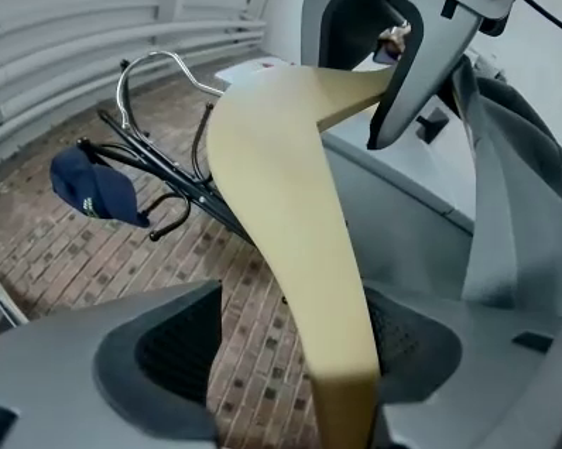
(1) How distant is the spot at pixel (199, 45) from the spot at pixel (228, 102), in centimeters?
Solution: 219.5
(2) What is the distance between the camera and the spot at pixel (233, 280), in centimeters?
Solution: 84.8
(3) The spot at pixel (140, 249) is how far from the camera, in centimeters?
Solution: 75.2
